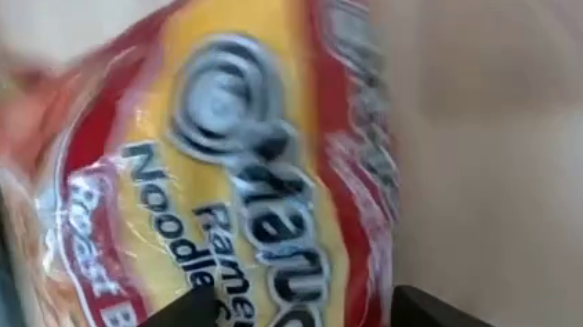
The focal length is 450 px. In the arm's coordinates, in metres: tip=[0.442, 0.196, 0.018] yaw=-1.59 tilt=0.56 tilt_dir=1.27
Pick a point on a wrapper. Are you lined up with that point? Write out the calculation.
Wrapper: pixel (195, 162)
Where the gripper would land: (308, 305)
Offset right in the picture ≈ -0.017 m
Offset up in the picture ≈ 0.035 m
Picture right, in the arm's axes = (cos(yaw), sin(yaw)) = (cos(-1.59), sin(-1.59)) = (-0.019, -1.000)
Picture up, in the arm's axes = (-sin(yaw), cos(yaw)) = (1.000, -0.019)
Move = offset right * picture right + offset up * picture up = -0.017 * (-0.019, -1.000) + 0.035 * (1.000, -0.019) = (0.035, 0.016) m
Target = tip + move = (0.442, 0.196) + (0.035, 0.016) = (0.477, 0.212) m
Length of the move = sqrt(0.035^2 + 0.016^2) = 0.038 m
Lined up (within 0.02 m)? 0.038 >= 0.02, so no
